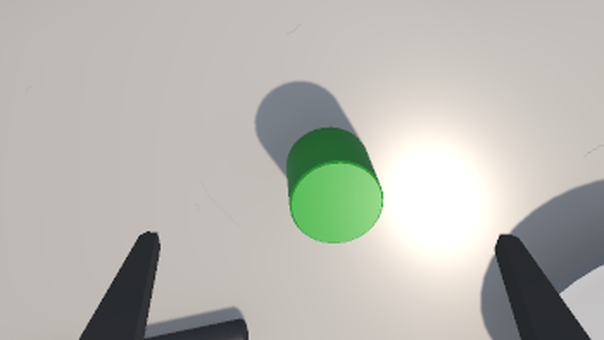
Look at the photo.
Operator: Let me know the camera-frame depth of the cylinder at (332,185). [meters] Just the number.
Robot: 0.208
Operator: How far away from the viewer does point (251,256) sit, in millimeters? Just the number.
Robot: 256
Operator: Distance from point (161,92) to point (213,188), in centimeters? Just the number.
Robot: 4.4
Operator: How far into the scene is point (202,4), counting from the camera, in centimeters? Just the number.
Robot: 21.0
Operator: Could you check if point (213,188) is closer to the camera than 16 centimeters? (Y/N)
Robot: N
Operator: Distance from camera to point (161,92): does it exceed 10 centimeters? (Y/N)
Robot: Y
